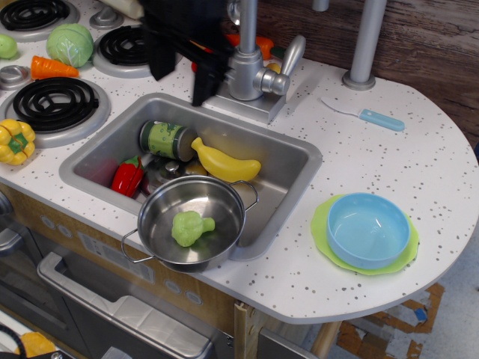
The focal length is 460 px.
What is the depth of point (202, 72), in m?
0.371
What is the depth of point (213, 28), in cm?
37.3
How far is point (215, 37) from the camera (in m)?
0.366
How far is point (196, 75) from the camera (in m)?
0.377
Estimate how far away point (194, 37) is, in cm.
36.2
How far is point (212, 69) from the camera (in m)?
0.368
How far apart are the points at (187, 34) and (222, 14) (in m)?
0.039
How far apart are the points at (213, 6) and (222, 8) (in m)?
0.014
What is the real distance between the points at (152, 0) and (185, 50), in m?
0.052
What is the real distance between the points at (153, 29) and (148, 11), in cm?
1.8
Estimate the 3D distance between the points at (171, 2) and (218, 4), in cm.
3.8
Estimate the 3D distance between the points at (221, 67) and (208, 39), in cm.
2.5
